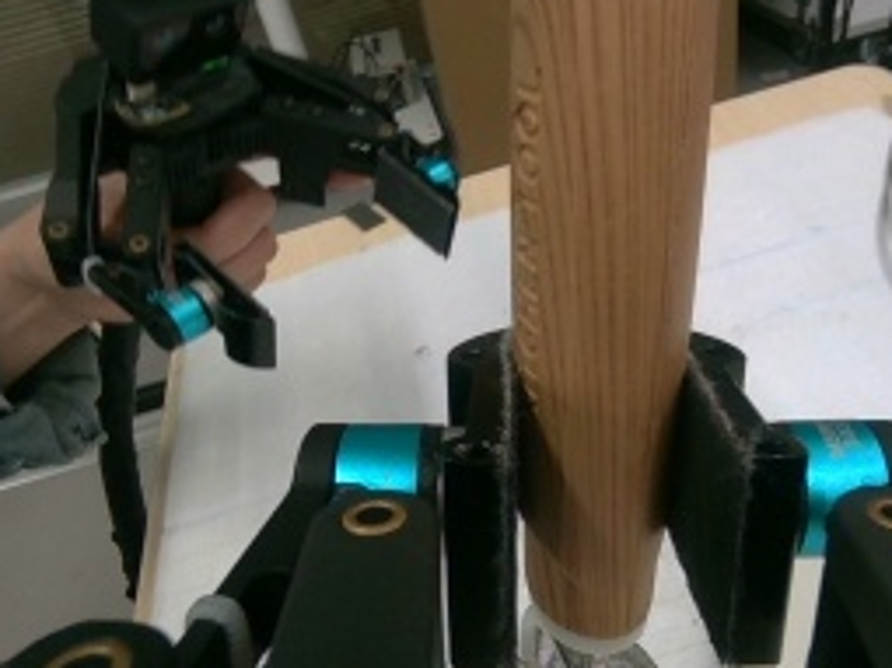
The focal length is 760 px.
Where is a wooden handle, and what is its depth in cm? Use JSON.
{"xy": [610, 5], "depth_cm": 7.2}
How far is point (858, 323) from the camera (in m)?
0.38
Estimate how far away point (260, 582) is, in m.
0.07
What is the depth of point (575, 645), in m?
0.11
